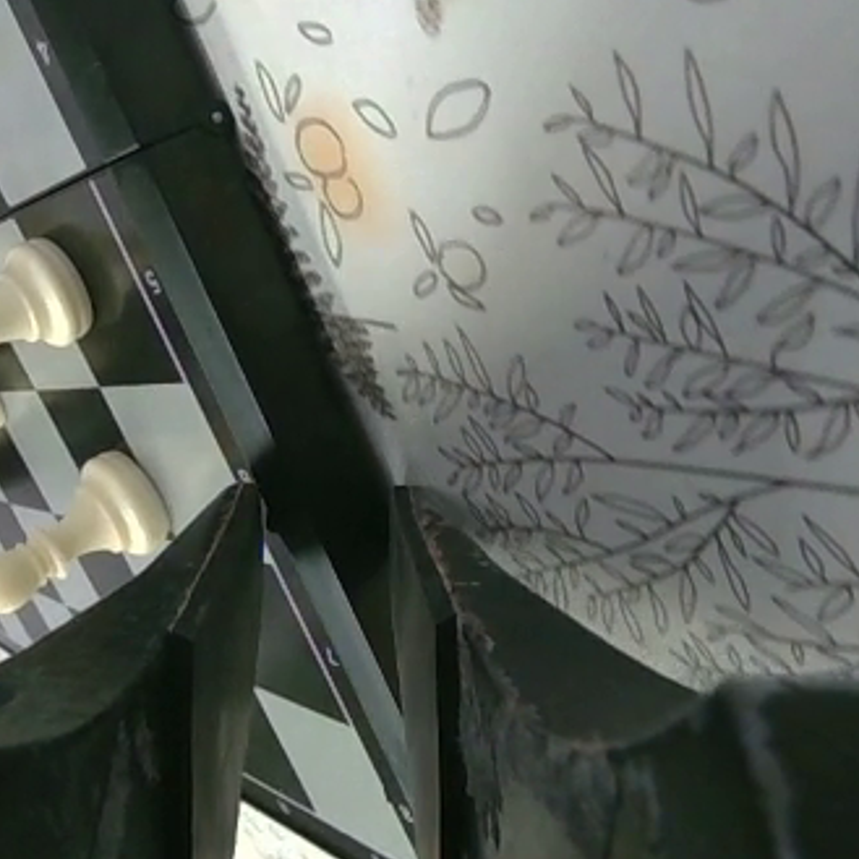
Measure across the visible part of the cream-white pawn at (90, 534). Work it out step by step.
Physical span ≈ 3.3 cm
Edges: (9, 612), (151, 477)
Span in pixels = √((151 − 9)² + (612 − 477)²) = 196 px
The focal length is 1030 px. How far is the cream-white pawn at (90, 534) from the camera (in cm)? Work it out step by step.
Depth = focal length × physical span / span in pixels = 1030 × 3.3 / 196 = 17.3 cm
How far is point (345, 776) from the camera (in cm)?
17.7
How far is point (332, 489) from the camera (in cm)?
15.1
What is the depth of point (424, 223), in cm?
12.0
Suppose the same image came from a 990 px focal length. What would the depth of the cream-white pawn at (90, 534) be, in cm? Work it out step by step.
Depth = focal length × physical span / span in pixels = 990 × 3.3 / 196 = 16.7 cm
